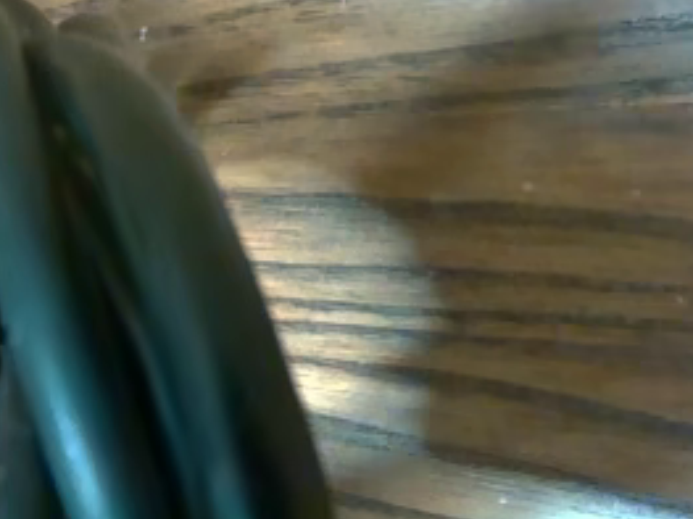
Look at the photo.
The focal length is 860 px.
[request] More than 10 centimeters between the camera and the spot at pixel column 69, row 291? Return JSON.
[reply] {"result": false}
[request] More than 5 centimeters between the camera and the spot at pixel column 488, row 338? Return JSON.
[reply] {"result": true}
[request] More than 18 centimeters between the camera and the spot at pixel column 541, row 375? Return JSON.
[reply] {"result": false}
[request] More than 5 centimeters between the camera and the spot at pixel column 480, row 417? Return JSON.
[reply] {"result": true}
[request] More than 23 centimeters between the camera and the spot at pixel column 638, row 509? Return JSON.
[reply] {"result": false}
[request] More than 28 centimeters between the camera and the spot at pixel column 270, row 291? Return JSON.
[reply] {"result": false}
